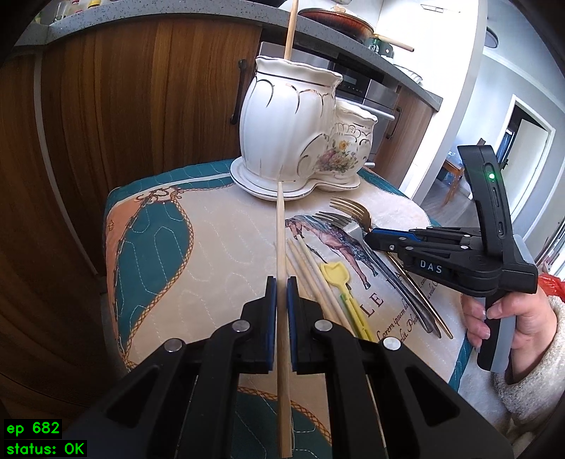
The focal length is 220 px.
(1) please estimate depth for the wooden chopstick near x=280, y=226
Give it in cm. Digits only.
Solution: 16
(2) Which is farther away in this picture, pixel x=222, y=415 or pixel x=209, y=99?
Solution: pixel x=209, y=99
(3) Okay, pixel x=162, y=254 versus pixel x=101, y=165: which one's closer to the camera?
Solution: pixel x=162, y=254
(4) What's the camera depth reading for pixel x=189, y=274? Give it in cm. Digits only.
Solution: 15
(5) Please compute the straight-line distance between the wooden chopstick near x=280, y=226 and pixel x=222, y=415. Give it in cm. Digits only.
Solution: 13
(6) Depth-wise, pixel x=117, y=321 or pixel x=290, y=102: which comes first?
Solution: pixel x=117, y=321
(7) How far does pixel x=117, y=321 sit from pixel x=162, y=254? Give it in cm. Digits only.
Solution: 7
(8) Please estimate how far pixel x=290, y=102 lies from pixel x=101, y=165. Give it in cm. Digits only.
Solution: 42
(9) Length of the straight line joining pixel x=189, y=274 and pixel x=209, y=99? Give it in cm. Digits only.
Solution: 39
